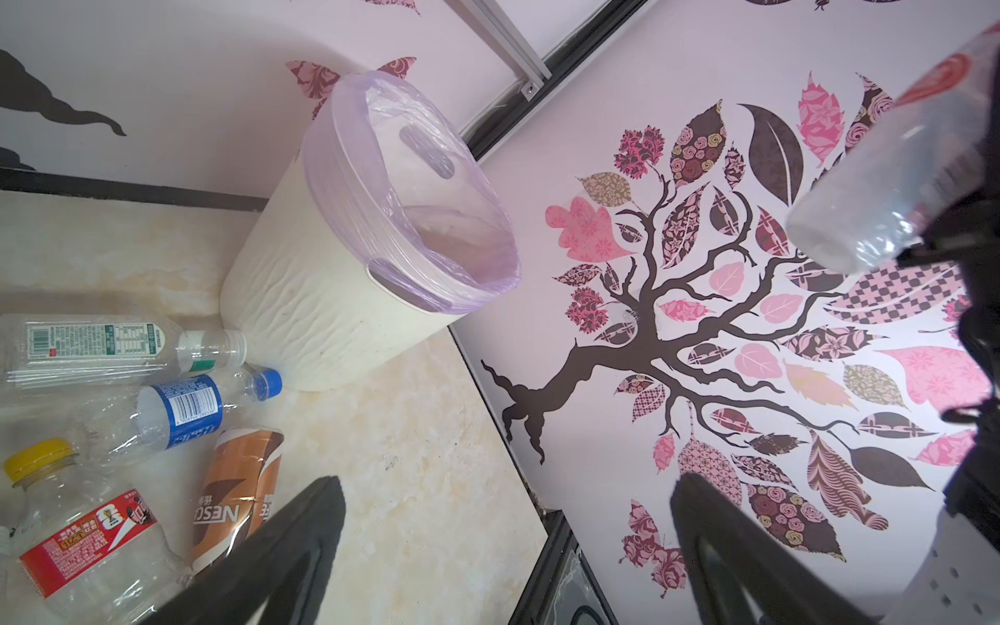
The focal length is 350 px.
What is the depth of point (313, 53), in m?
0.44
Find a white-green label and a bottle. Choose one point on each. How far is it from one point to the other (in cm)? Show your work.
White-green label: pixel (99, 341), depth ≈ 29.3 cm
Bottle: pixel (154, 417), depth ≈ 30.2 cm
Gap in the image plane ≈ 7.3 cm
Depth gap = 30.2 − 29.3 = 0.9 cm
Straight-line distance = √(gap in the image plane² + depth gap²) = √(7.3² + 0.9²) = 7.4 cm
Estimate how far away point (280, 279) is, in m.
0.35
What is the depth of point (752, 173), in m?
0.55
